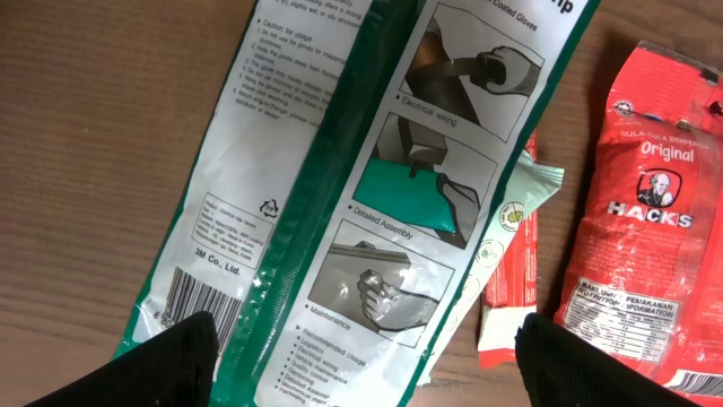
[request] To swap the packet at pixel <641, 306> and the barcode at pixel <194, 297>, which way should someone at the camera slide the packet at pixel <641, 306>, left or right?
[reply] Left.
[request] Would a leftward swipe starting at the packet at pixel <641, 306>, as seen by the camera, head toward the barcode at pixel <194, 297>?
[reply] Yes.
